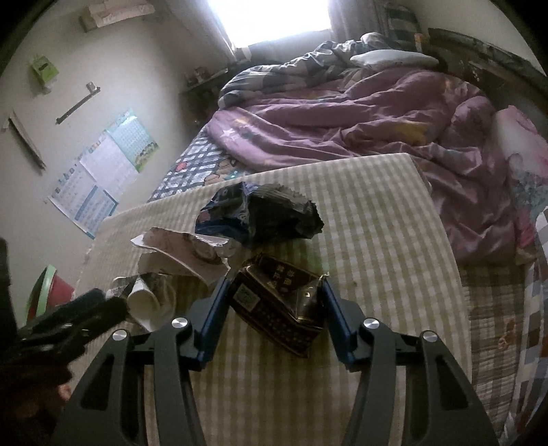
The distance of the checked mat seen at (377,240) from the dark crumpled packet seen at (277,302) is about 9.4 centimeters.
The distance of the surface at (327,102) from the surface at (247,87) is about 74.5 centimeters.
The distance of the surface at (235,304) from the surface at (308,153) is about 71.3 centimeters.
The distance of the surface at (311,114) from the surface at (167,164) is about 180.4 centimeters.
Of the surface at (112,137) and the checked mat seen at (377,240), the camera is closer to the checked mat seen at (377,240).
